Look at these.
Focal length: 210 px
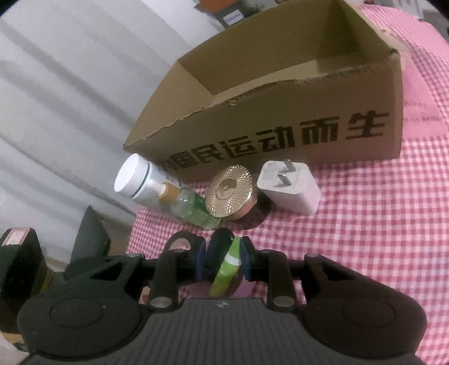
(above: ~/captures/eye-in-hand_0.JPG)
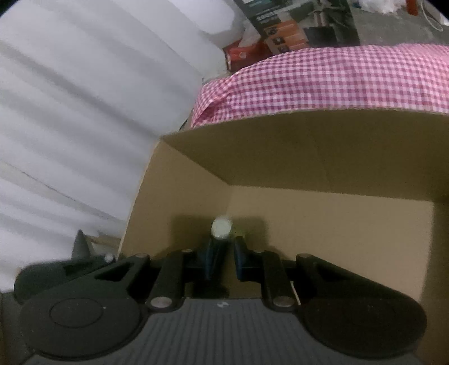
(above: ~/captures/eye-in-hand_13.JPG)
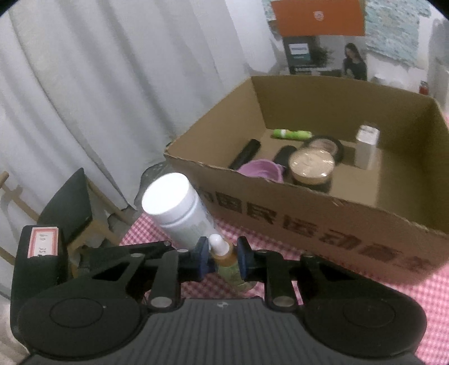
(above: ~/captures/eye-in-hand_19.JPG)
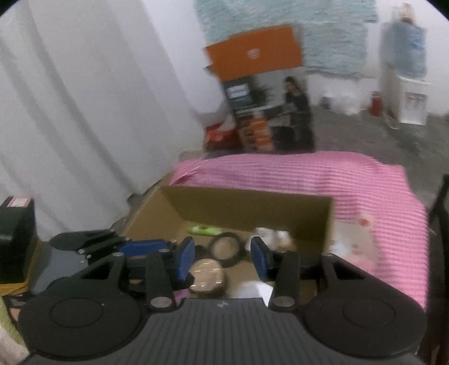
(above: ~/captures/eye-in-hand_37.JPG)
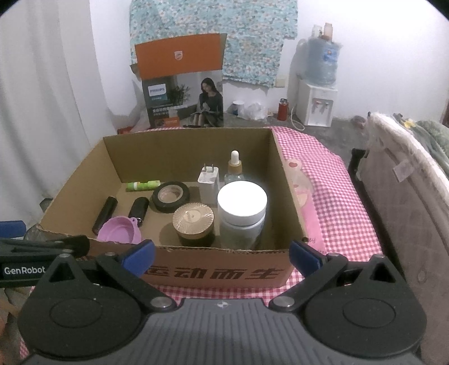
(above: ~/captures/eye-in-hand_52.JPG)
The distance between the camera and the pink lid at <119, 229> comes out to 0.288 meters.
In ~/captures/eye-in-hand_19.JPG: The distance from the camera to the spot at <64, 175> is 0.831 meters.
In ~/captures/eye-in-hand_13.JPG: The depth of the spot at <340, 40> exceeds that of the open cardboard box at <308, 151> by 0.483 meters.
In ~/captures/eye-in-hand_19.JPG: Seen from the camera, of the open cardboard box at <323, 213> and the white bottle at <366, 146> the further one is the white bottle.
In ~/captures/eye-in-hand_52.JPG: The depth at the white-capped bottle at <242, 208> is 0.206 meters.
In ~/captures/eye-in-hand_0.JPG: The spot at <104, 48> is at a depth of 0.902 meters.
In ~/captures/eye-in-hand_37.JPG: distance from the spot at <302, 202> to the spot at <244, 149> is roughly 0.997 meters
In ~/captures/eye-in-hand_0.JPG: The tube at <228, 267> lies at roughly 0.124 meters from the camera.
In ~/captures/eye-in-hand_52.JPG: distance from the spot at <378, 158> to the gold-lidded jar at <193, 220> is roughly 0.639 meters
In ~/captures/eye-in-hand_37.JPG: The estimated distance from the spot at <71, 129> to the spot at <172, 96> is 0.671 meters.
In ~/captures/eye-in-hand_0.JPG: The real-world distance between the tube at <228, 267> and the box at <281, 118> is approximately 0.111 meters.
